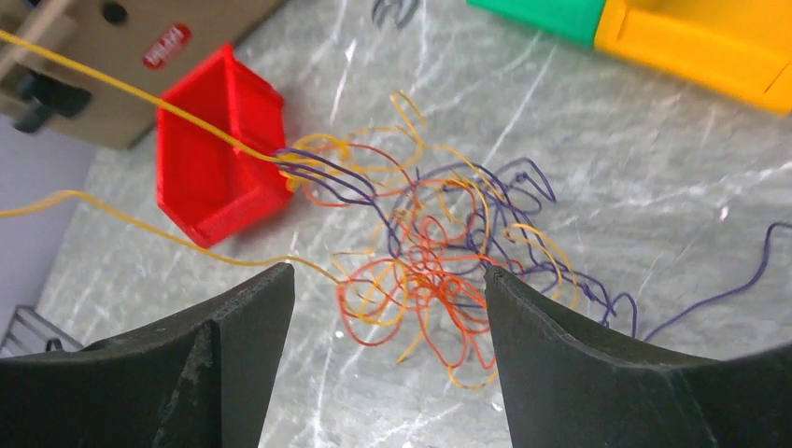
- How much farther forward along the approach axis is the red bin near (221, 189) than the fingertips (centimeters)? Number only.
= 25.2
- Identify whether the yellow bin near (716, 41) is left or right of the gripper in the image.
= right
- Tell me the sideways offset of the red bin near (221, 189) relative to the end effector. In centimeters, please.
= 20.8 to the left
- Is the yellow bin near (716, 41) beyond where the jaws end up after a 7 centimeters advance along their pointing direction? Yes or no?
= yes
